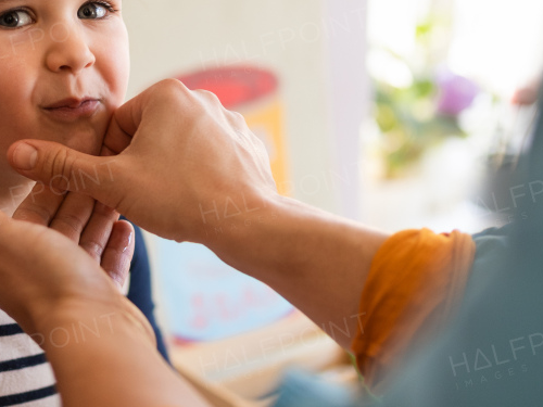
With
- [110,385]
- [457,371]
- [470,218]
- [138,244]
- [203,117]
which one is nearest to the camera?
[457,371]

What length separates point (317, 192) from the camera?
119 cm

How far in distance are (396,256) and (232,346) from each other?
0.67 meters

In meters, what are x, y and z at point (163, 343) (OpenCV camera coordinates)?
(-0.12, 0.15, 0.96)

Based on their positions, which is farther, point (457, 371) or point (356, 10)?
point (356, 10)

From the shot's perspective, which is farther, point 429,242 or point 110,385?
point 429,242

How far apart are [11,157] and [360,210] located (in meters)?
0.74

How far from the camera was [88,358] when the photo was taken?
18.2 inches

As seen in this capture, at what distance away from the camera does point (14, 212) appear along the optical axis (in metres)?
0.66

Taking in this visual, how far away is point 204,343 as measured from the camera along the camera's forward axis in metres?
1.21

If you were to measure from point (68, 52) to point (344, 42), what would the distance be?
60 centimetres

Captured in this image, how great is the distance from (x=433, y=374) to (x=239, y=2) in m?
0.76

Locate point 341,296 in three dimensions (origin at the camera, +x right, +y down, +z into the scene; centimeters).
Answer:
(5, 6, 61)

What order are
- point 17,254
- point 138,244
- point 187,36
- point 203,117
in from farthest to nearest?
point 187,36, point 138,244, point 203,117, point 17,254

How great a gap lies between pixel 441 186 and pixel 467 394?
4.14 feet

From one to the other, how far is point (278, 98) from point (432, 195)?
18.5 inches

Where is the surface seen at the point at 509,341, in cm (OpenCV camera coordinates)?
(9, 5, 34)

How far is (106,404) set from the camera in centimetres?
44

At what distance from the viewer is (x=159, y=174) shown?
0.64 m

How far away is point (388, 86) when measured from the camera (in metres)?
1.60

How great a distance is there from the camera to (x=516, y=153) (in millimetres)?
424

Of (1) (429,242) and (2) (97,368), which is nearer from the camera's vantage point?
(2) (97,368)

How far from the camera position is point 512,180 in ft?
1.32
